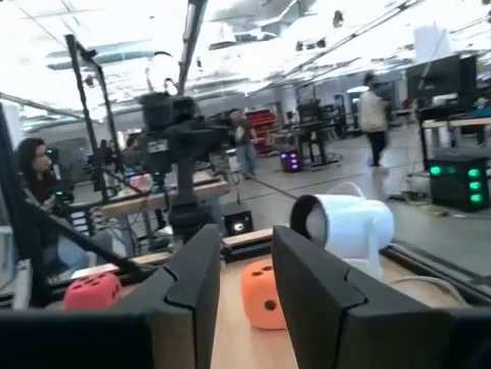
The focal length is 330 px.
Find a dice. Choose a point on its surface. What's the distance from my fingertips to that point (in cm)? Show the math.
Where the fingertips would meet: pixel (250, 239), depth ≈ 10.9 cm
Dice: pixel (262, 306), depth ≈ 48.3 cm
Ahead = object depth - fingertip depth = 48.3 - 10.9 = 37.4 cm
Right of the fingertips ≈ 5.3 cm
Down from the fingertips ≈ 16.2 cm
Distance = sqrt(ahead^2 + right^2 + down^2) = sqrt(37.4^2 + 5.3^2 + 16.2^2) = 41.1 cm
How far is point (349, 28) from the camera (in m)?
5.383
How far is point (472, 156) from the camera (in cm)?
300.9
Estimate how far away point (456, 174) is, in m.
3.124
